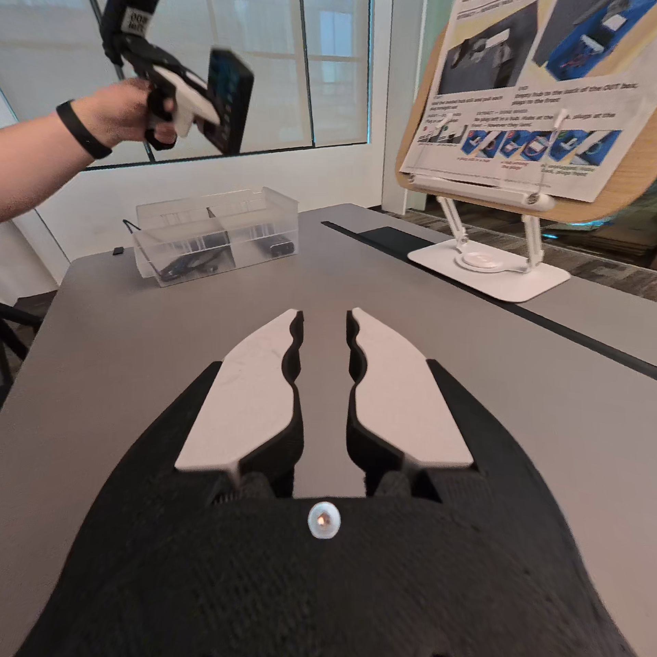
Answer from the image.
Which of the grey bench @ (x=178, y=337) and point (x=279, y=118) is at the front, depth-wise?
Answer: the grey bench @ (x=178, y=337)
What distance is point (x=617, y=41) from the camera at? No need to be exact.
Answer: about 260 mm
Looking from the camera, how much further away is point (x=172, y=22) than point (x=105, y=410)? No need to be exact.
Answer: about 1759 mm
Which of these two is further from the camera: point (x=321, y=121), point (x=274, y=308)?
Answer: point (x=321, y=121)
